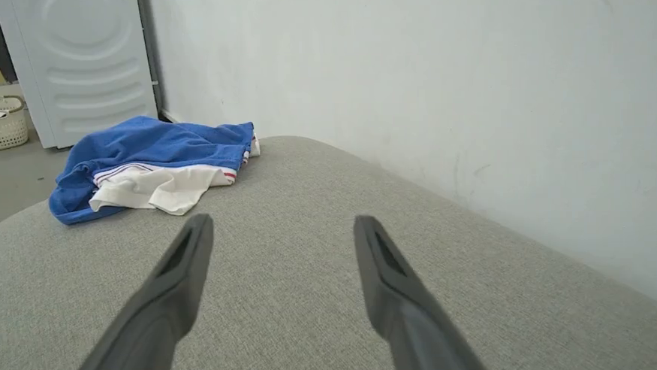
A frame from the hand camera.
[INFO] the garment seen at (145, 163) tip-to-tip length: 0.224 m
[INFO] the garment seen at (145, 163) distance to camera: 0.456 m
